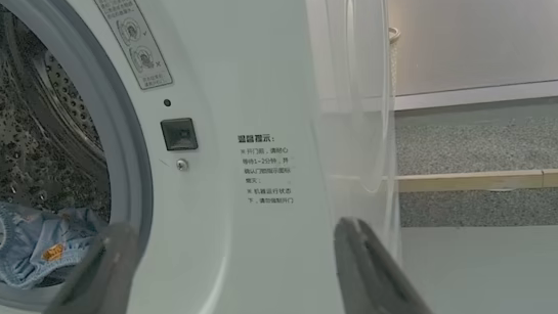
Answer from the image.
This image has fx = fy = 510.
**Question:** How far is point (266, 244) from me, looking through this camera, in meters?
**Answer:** Its depth is about 0.335 meters.

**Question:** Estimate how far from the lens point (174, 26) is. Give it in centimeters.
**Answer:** Depth: 28.5 centimeters.

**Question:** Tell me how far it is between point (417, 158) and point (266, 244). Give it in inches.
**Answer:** That's roughly 33.1 inches.

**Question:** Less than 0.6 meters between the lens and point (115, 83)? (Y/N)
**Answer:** Y.

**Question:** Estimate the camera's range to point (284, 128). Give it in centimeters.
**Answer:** Depth: 29.5 centimeters.

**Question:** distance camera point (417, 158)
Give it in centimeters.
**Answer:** That's 111.6 centimeters.

